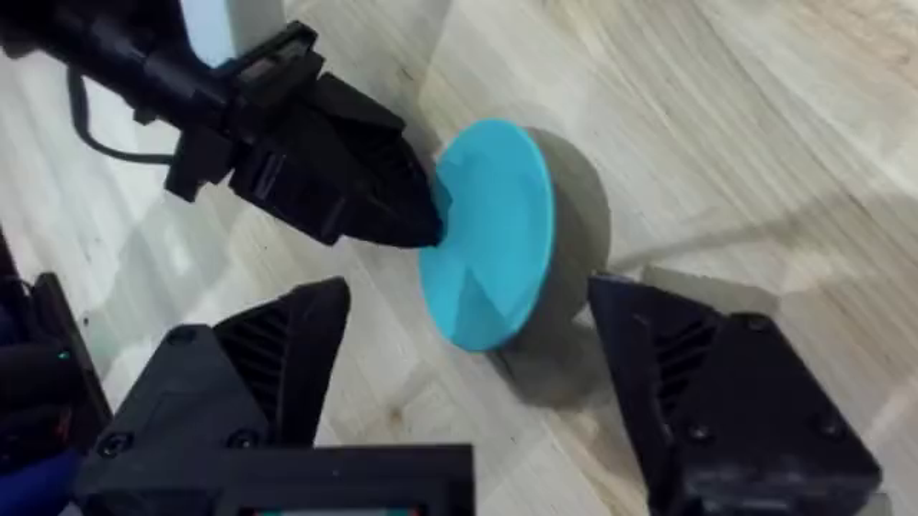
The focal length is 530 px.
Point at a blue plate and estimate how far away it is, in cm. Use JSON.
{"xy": [485, 267], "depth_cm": 26.1}
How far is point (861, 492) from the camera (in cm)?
9.7
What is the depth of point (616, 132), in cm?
25.3
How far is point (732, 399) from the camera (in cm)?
11.7
